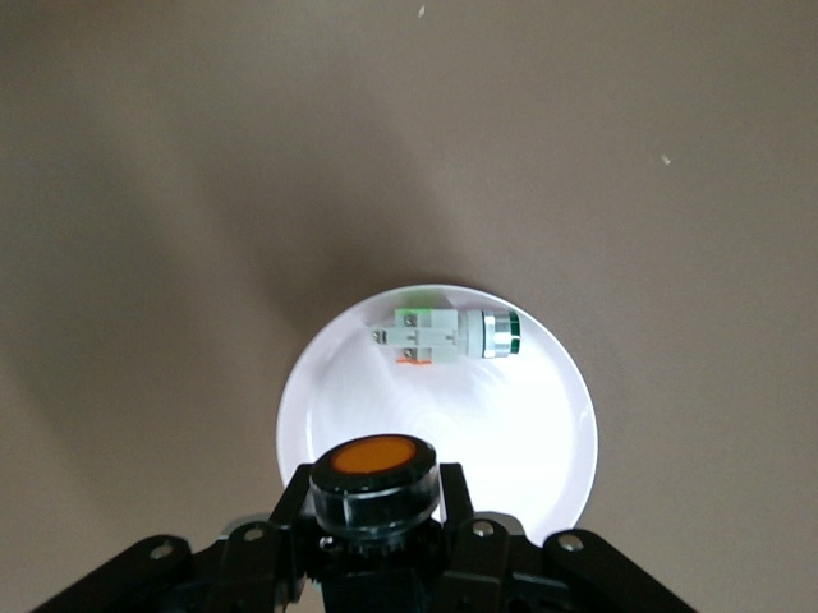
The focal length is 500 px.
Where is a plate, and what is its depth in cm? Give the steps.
Position in the image: (513, 418)
Edges: (294, 367), (596, 437)
Size in pixels = √((596 − 294)² + (437 − 367)²) = 310 px
Actual size ≈ 17.9 cm
Distance from the camera = focal length × actual size / size in pixels = 500 × 17.9 / 310 = 28.9 cm
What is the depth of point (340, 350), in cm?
29.6
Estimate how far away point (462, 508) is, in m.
0.128
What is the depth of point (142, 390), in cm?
31.3
